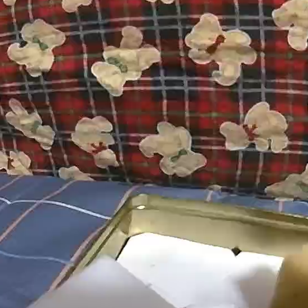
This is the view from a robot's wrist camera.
the camera and point (93, 191) less than 300 mm apart?
(A) Yes
(B) No
B

Point (114, 39) closer than 800 mm to the lens?
(A) No
(B) Yes
B

Guess how far the open gold tin at (232, 218) is from the lens.
(A) 286 mm
(B) 424 mm
A

Please tell me the depth of point (159, 177) as seen from the camera.
(A) 775 mm
(B) 236 mm
(C) 1402 mm
(D) 428 mm
D

depth of point (227, 262)
(A) 546 mm
(B) 274 mm
B

Find the distance between point (168, 158) and the camera.
(A) 409 mm
(B) 143 mm
(C) 203 mm
(D) 288 mm
A

What's the range from the camera to point (6, 91)?
(A) 415 mm
(B) 257 mm
A

